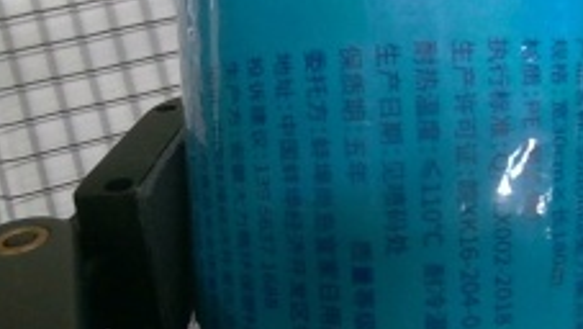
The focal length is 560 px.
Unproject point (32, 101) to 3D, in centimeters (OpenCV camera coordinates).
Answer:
(-11.0, -2.7, 25.5)

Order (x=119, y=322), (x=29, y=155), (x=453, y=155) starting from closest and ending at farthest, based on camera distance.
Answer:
(x=453, y=155), (x=119, y=322), (x=29, y=155)

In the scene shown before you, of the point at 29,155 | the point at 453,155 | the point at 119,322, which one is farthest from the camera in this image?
the point at 29,155

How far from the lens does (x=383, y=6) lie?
6.2 centimetres

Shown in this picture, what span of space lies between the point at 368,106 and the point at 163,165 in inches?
1.43

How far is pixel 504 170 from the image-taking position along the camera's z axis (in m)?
0.06

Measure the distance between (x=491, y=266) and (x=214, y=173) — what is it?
3.8 centimetres

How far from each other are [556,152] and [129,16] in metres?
0.23

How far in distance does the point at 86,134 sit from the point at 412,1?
0.719 ft

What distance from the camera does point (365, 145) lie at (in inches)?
2.51

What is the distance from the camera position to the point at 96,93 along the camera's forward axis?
25.7 cm

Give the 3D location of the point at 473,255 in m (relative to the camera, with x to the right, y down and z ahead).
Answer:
(0.022, 0.011, 0.064)

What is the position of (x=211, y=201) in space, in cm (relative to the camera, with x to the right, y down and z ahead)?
(-1.1, 0.5, 7.7)

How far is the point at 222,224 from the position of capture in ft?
0.25

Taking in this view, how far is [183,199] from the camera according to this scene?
9.2 cm

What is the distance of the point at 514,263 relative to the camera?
65 mm

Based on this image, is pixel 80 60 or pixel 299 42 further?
pixel 80 60

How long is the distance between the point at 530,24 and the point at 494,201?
2.1cm

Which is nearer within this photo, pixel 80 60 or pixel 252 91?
pixel 252 91

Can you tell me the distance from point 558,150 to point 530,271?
1.5 cm

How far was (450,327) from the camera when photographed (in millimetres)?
64

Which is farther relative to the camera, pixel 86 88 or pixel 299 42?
pixel 86 88

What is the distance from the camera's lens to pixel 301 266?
0.07m
